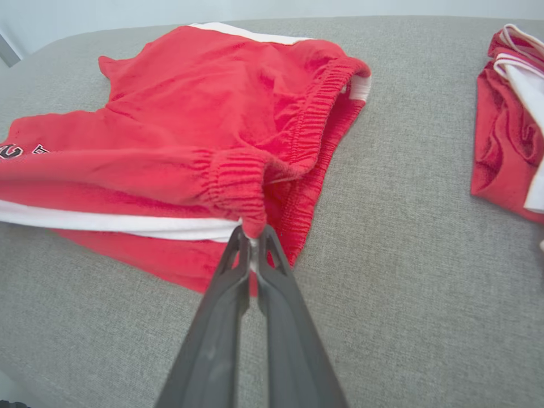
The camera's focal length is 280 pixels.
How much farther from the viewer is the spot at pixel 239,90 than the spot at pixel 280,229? About 4.6 cm
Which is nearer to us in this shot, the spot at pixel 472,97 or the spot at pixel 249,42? The spot at pixel 472,97
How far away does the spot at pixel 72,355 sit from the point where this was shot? About 16.7 cm
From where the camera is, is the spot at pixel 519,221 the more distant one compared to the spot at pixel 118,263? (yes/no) No
